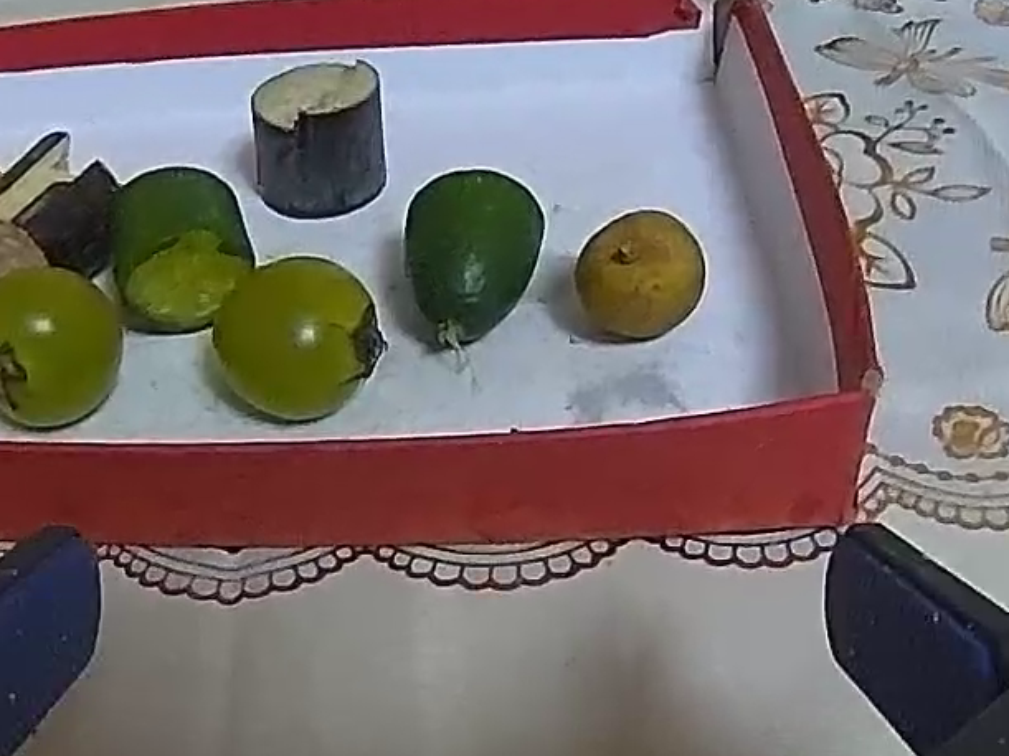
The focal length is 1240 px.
- true width of the green fruit at (471, 230): 1 inch
- the green fruit at (471, 230) depth: 11 inches
